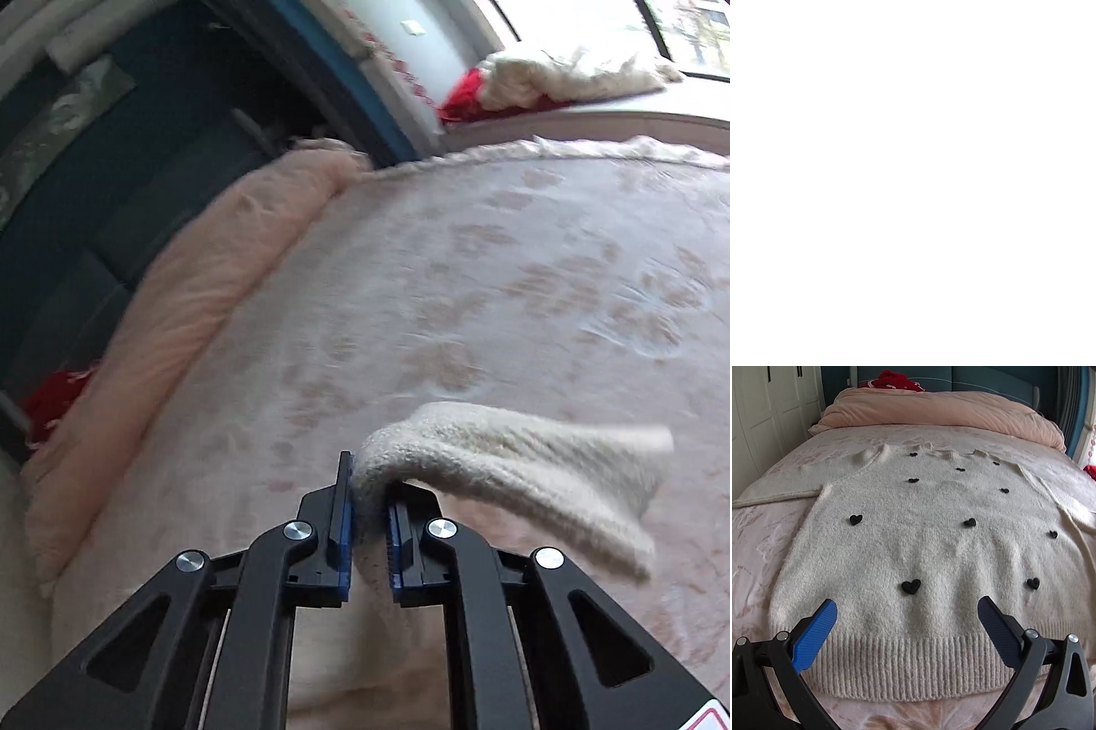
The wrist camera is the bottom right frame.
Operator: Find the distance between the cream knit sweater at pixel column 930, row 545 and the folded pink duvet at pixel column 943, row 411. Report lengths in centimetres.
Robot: 89.1 centimetres
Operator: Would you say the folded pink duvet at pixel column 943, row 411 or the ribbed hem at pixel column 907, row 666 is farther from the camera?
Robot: The folded pink duvet
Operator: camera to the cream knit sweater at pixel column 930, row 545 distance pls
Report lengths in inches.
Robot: 8.3 inches
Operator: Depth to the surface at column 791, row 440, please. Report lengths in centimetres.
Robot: 106.8 centimetres
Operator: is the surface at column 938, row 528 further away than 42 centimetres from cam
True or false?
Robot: False
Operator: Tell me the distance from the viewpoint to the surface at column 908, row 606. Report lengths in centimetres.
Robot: 16.3 centimetres
